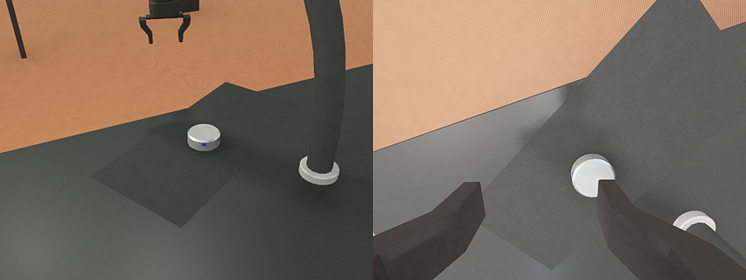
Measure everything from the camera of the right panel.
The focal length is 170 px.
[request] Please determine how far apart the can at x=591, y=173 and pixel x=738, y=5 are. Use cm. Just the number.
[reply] 119.7
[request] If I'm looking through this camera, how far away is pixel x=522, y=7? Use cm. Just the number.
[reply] 80.3
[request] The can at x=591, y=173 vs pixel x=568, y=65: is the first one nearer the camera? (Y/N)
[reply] Y
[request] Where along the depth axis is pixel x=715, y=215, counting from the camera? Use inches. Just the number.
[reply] 16.0
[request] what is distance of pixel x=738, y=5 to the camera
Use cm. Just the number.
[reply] 82.3
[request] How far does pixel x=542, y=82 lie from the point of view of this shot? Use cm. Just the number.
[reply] 90.4
